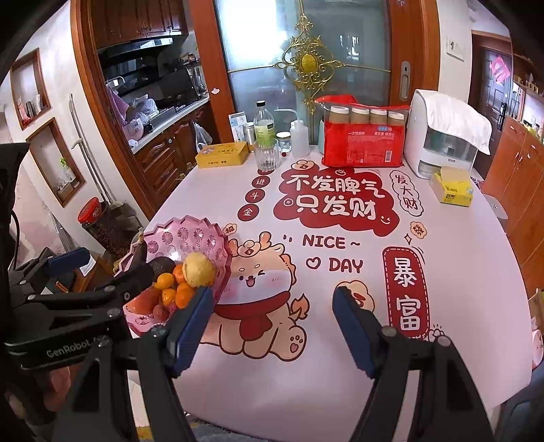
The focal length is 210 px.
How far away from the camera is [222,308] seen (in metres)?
0.365

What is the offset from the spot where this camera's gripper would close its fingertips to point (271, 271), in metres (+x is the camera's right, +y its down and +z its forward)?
(-0.003, 0.038, 0.279)

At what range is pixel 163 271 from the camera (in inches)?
14.92

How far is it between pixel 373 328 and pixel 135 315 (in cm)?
40.4

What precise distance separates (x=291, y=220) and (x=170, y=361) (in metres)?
0.445

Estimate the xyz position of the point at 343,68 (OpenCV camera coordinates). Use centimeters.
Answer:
(24.6, -57.6, 52.1)

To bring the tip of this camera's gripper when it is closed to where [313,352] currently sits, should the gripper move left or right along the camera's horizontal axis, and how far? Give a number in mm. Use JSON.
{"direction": "right", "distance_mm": 66}

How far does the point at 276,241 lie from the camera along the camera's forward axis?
457mm

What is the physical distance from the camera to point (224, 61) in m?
0.564

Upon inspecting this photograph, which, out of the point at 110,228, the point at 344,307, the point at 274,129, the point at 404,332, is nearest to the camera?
the point at 344,307

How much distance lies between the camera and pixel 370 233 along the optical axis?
17.30 inches

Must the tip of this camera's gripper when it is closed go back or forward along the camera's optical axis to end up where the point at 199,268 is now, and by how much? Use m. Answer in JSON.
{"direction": "forward", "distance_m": 0.201}

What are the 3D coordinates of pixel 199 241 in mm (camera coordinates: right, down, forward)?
(-162, 16, 437)

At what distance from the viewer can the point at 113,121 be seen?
815mm

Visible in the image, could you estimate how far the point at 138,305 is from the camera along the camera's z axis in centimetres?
30.5

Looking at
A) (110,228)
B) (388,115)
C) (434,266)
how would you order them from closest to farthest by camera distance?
(434,266), (388,115), (110,228)

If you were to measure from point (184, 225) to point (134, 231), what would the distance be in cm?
129.2

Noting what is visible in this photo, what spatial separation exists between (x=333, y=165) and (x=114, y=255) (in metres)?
1.530

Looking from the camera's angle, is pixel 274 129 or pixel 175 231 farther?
pixel 274 129

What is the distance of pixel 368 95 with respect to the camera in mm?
575

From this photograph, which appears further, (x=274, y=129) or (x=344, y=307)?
(x=274, y=129)

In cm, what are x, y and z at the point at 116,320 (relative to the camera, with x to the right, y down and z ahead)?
(-7.5, 4.2, 7.3)

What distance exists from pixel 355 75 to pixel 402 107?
0.205m

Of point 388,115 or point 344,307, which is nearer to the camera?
point 344,307

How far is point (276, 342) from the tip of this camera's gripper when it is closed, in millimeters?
234

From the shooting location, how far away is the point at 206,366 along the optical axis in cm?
29.2

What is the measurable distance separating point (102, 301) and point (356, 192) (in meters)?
0.581
